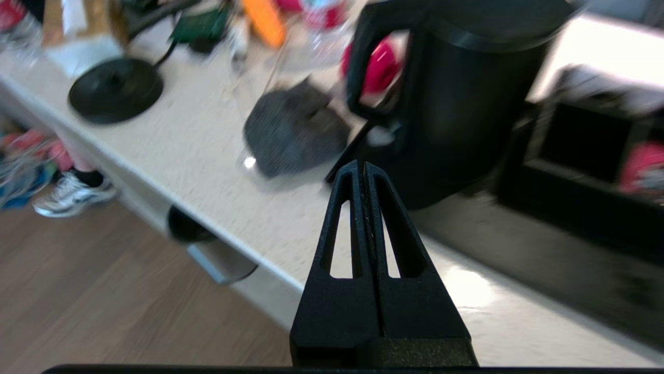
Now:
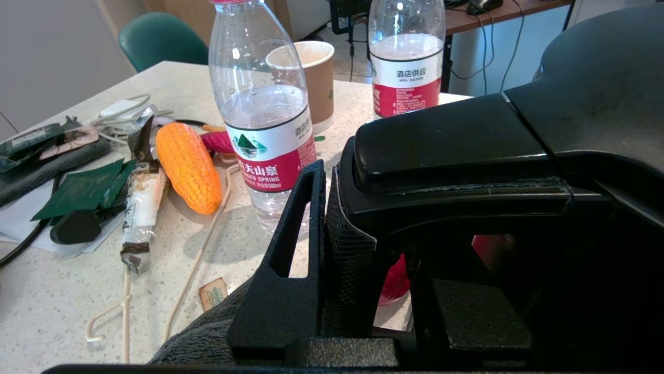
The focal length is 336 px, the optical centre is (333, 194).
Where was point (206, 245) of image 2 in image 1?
[277, 64]
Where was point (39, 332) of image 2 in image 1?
[192, 96]
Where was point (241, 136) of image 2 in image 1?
out of view
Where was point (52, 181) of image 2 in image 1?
[170, 15]
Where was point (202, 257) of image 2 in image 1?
[275, 69]
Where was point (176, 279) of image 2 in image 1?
[261, 78]
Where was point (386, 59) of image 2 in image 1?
out of view
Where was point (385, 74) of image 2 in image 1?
out of view
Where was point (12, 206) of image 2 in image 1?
[150, 32]
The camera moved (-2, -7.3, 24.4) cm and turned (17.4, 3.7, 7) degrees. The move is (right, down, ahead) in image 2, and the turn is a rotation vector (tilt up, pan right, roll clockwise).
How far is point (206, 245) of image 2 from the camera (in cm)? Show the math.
In image 1: (277, 64)
Lens distortion: small
Without the rotation = (277, 64) rotated by (-17.4, -3.7, -7) degrees = (250, 179)
Parallax in y = 179 - 245 = -66 px
Pixels from centre = 179 - 194 = -15 px
Depth = (focal length · move down - pixels from centre · move ahead) / parallax = (336 · (-7.3) - (-15) · 24.4) / (-66) = (-2452.8 - (-366)) / (-66) = -2086.8 / (-66) = 31.6 cm
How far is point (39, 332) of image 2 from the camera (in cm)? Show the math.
In image 1: (192, 96)
Lens distortion: small
Without the rotation = (192, 96) rotated by (-17.4, -3.7, -7) degrees = (166, 218)
Parallax in x = 166 - 39 = 127 px
Pixels from centre = 166 - 333 = -167 px
Depth = (focal length · move right - pixels from centre · move ahead) / parallax = (336 · (-2) - (-167) · 24.4) / 127 = (-672 - (-4074.8)) / 127 = 3402.8 / 127 = 26.8 cm
